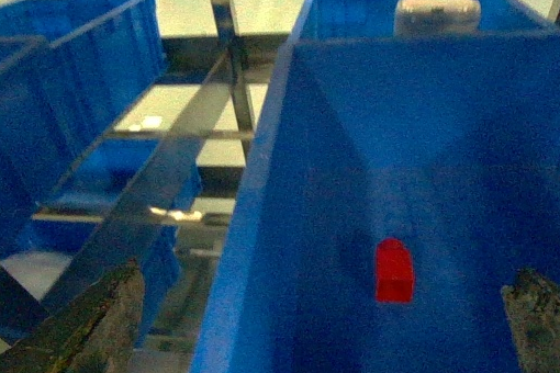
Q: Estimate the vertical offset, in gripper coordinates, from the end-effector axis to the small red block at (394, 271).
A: down by 204 mm
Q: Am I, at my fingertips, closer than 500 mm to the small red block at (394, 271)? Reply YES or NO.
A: YES
